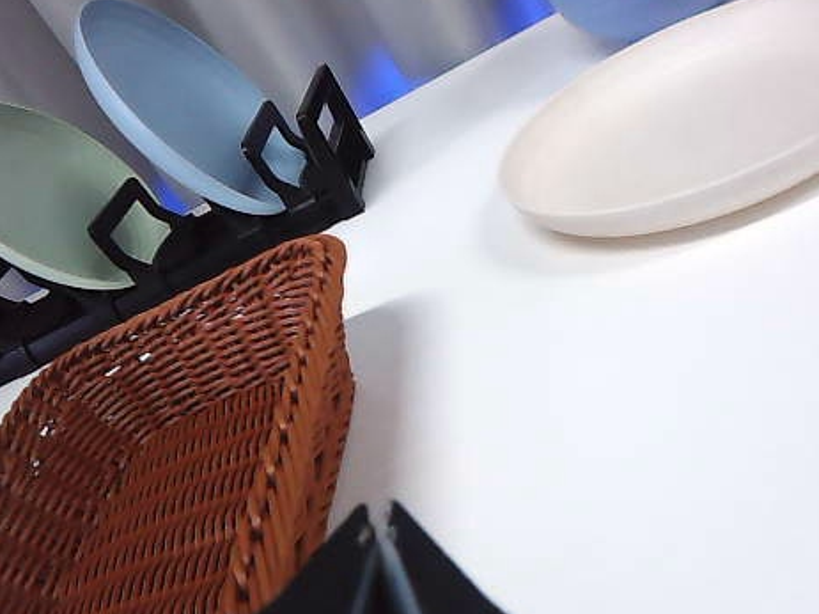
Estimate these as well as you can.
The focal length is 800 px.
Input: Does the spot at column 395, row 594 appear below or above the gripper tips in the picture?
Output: Below.
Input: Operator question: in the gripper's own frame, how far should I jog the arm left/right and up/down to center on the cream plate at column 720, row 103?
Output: Right 18.2 cm / up 5.0 cm.
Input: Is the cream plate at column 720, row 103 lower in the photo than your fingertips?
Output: No.
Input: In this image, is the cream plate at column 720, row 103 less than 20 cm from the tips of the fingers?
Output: No.
